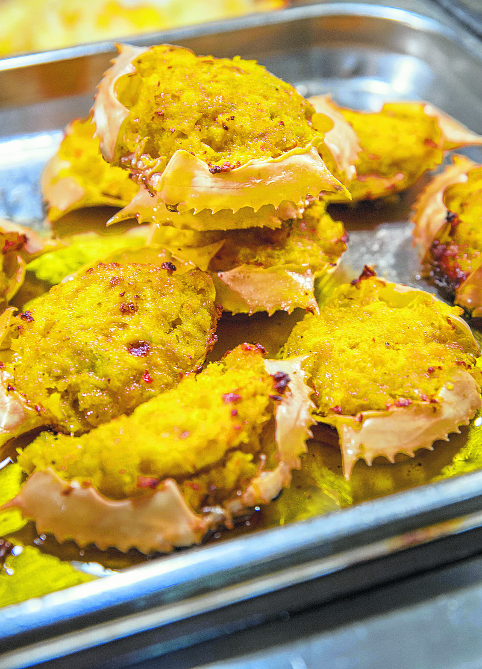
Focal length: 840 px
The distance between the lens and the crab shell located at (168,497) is 0.320 meters.
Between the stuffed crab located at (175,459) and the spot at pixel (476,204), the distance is 0.224 meters.
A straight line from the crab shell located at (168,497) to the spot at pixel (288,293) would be 0.129 meters long.
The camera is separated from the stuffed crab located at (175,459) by 0.327 meters.
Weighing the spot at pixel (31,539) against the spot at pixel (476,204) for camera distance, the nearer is the spot at pixel (31,539).
